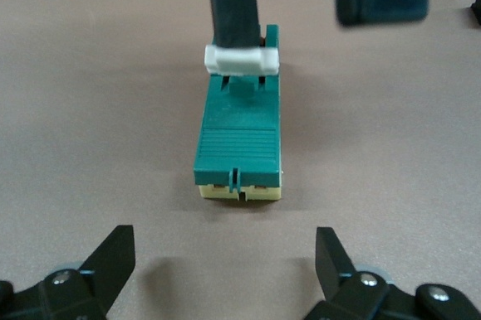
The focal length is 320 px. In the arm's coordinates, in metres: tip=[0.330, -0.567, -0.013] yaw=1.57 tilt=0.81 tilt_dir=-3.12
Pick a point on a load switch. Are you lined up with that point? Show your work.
Load switch: pixel (239, 139)
Going straight down, the gripper lands at: (224, 246)
Offset right in the image ≈ 0.010 m
Offset up in the image ≈ 0.041 m
Image right, in the arm's axes = (cos(yaw), sin(yaw)) = (cos(1.57), sin(1.57)) = (0.001, 1.000)
Image up, in the arm's axes = (-sin(yaw), cos(yaw)) = (-1.000, 0.001)
Move = offset right * image right + offset up * image up = 0.010 * (0.001, 1.000) + 0.041 * (-1.000, 0.001) = (-0.041, 0.010) m
New position = tip + move = (0.330, -0.567) + (-0.041, 0.010) = (0.289, -0.557) m
Distance to move = sqrt((-0.041)^2 + 0.010^2) = 0.042 m
Lined up (within 0.02 m)? 0.042 >= 0.02, so no
